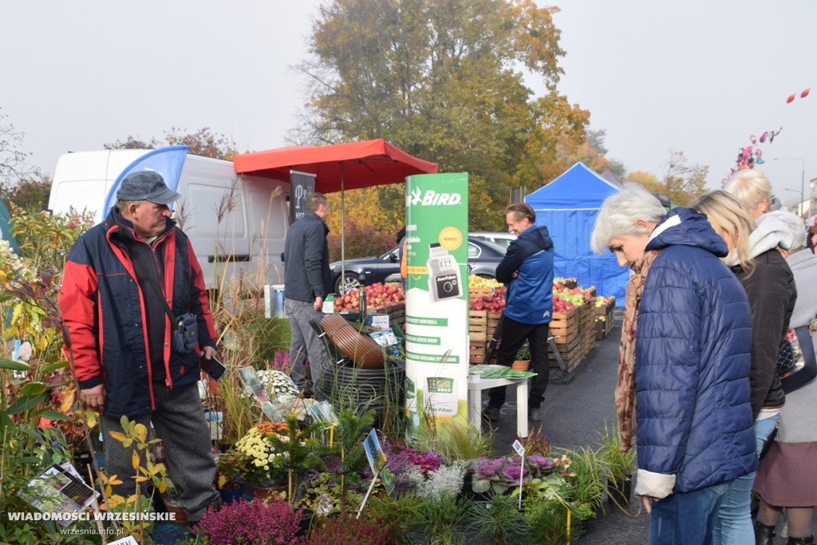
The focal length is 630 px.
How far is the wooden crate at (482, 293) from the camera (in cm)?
929.7
